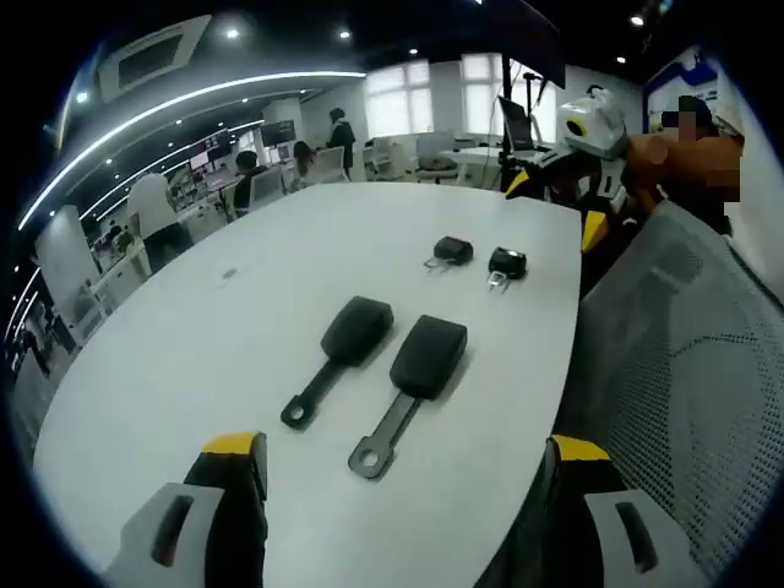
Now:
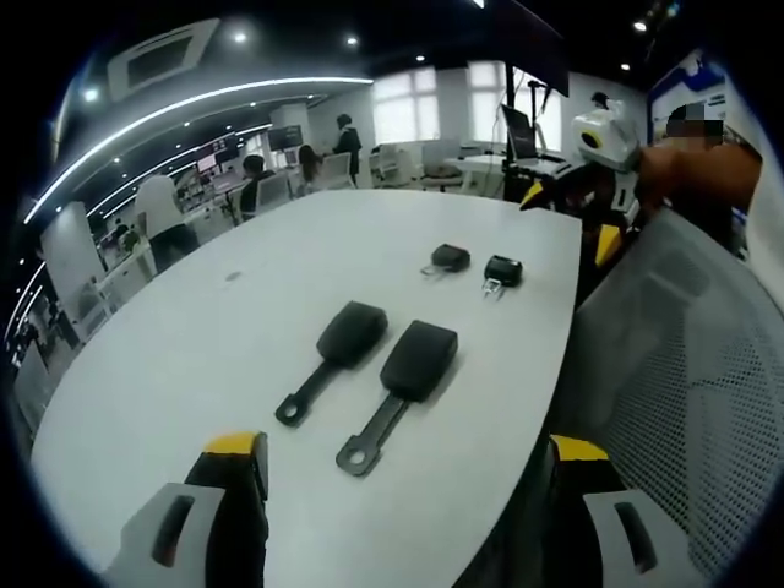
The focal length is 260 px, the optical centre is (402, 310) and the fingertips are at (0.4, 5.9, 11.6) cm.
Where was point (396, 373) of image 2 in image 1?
[406, 370]
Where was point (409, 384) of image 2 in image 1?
[421, 381]
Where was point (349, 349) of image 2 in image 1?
[354, 347]
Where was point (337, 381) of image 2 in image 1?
[344, 380]
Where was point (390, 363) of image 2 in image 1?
[399, 360]
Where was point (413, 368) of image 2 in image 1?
[424, 365]
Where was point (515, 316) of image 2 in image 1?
[520, 309]
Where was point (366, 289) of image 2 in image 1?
[368, 283]
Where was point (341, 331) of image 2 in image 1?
[345, 328]
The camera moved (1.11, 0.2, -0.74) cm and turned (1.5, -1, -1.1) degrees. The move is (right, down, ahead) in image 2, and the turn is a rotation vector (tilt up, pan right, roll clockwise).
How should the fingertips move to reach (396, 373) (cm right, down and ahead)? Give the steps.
In image 1: (406, 370)
Lens distortion: small
Without the rotation = (406, 370) rotated by (-1.5, 1, 1.1) degrees = (409, 377)
Shift in x = 409 - 396 = 13 px
Pixels from centre = 409 - 402 = 7 px
Depth = (focal length × move right - pixels from centre × move ahead) / shift = (260 × 1.11 - 7 × (-0.74)) / 13 = (288.6 - (-5.18)) / 13 = 293.78 / 13 = 22.6 cm
Right of the camera = (x - centre x) × depth / focal length = (396 - 402) × 22.6 / 260 = -0.5 cm
Down from the camera = (y - centre y) × depth / focal length = (373 - 310) × 22.6 / 260 = 5.5 cm
From the fingertips = (right, down, depth) - fingertips = (-0.5, 5.5, 22.6) - (0.4, 5.9, 11.6) = (-0.9, -0.4, 11.0) cm
If I closed now, would that point be between the fingertips? no
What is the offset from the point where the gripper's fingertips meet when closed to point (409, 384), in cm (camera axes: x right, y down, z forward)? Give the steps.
In image 1: (421, 381)
Lens distortion: small
Without the rotation = (421, 381) rotated by (-1.5, 1, 1.1) degrees = (424, 389)
Shift in x = 424 - 409 = 15 px
Pixels from centre = 424 - 402 = 22 px
Depth = (focal length × move right - pixels from centre × move ahead) / shift = (260 × 1.11 - 22 × (-0.74)) / 15 = (288.6 - (-16.28)) / 15 = 304.88 / 15 = 20.3 cm
Right of the camera = (x - centre x) × depth / focal length = (409 - 402) × 20.3 / 260 = 0.5 cm
Down from the camera = (y - centre y) × depth / focal length = (384 - 310) × 20.3 / 260 = 5.8 cm
From the fingertips = (right, down, depth) - fingertips = (0.5, 5.8, 20.3) - (0.4, 5.9, 11.6) = (0.1, -0.1, 8.7) cm
If I closed now, would that point be between the fingertips? no
